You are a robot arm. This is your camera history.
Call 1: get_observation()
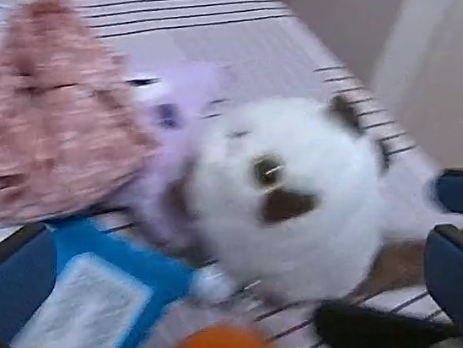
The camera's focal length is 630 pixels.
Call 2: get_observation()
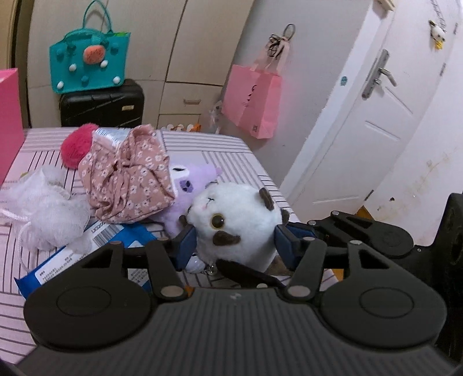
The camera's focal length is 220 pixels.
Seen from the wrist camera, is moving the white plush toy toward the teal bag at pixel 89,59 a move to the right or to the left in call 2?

Left.

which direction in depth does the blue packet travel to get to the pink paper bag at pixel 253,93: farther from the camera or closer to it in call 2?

Farther.

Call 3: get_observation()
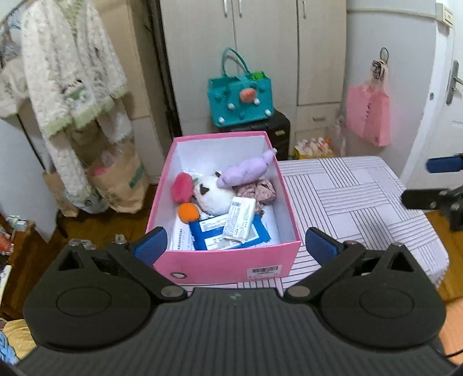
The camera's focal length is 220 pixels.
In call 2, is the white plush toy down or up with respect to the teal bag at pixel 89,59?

Down.

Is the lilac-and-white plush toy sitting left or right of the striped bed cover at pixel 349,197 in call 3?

Left.

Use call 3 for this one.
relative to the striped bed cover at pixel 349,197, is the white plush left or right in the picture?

Left.

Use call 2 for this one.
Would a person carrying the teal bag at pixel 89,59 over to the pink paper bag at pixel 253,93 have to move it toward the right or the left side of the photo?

Right.

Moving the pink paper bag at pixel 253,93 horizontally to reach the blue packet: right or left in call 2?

Left.

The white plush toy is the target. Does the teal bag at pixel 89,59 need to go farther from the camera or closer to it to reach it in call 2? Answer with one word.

Closer.

